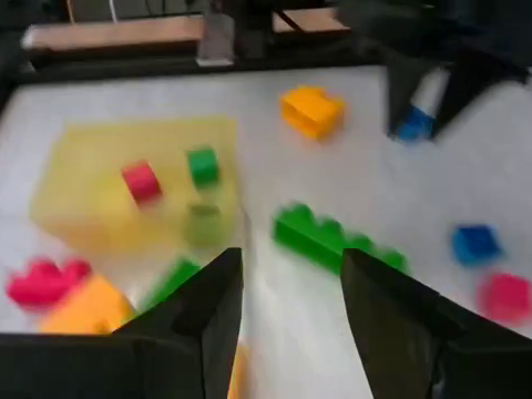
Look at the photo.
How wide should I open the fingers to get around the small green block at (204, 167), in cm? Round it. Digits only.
3
